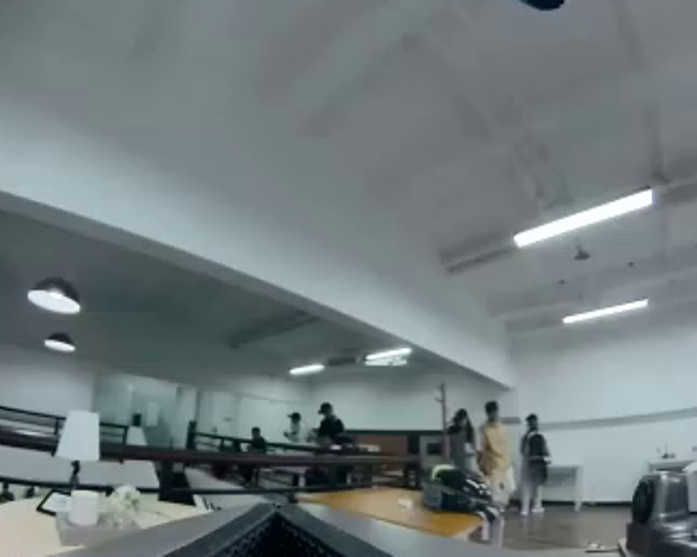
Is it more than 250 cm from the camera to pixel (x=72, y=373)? yes
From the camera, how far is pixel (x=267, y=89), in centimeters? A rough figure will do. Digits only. 254
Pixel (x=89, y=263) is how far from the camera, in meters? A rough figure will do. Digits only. 3.50
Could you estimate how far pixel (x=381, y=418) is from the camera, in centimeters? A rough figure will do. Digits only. 595
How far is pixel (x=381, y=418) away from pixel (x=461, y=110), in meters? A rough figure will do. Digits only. 5.16
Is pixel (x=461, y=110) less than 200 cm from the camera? no
